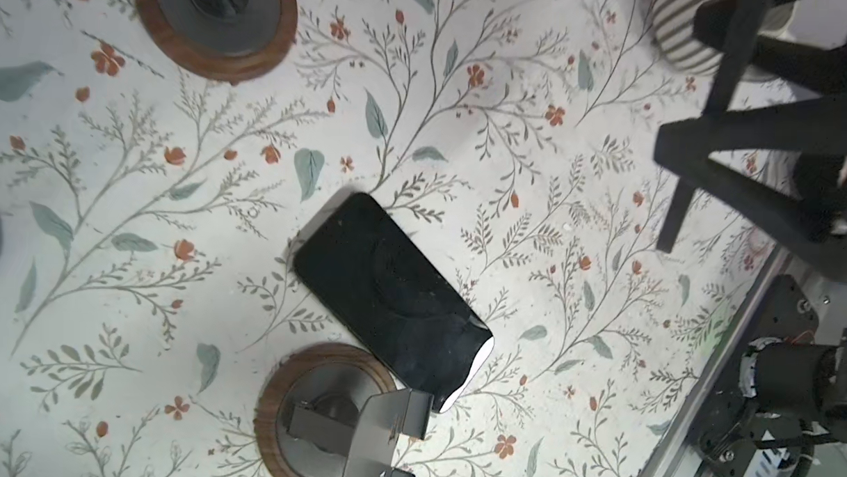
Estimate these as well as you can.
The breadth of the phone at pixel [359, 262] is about 7.1 centimeters.
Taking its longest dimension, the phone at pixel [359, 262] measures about 14.6 centimeters.
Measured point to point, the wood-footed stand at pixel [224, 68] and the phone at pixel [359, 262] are 13.8 centimeters apart.
